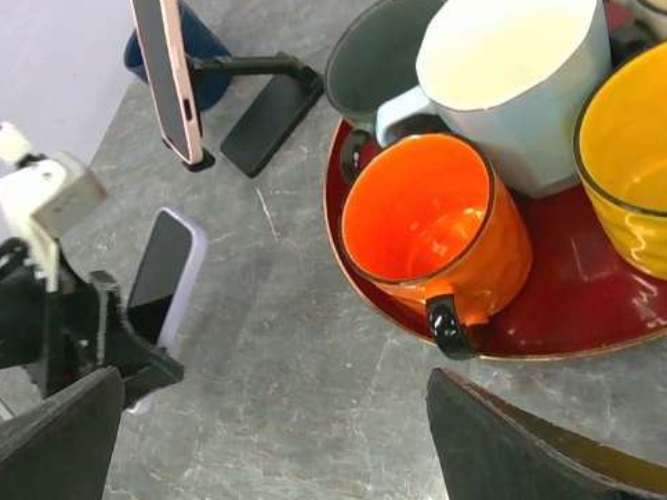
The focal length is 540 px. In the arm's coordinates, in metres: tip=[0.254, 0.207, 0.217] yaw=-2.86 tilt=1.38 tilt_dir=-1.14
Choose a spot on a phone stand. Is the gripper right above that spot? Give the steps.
Phone stand: pixel (269, 119)
Spot straight below the gripper: (498, 474)
Gap right in the picture ≈ -0.147 m
Gap up in the picture ≈ 0.341 m
Picture right, in the arm's axes = (cos(yaw), sin(yaw)) = (cos(-2.86), sin(-2.86)) = (-0.961, -0.278)
Picture up, in the arm's axes = (-sin(yaw), cos(yaw)) = (0.278, -0.961)
Move = gap right · picture right + gap up · picture up = -0.147 · (-0.961, -0.278) + 0.341 · (0.278, -0.961) = (0.236, -0.287) m
New position = tip + move = (0.254, 0.207) + (0.236, -0.287) = (0.490, -0.080) m
Distance to move = √(0.236² + (-0.287)²) = 0.372 m
Lined up (within 0.02 m)? 0.372 ≥ 0.02, so no
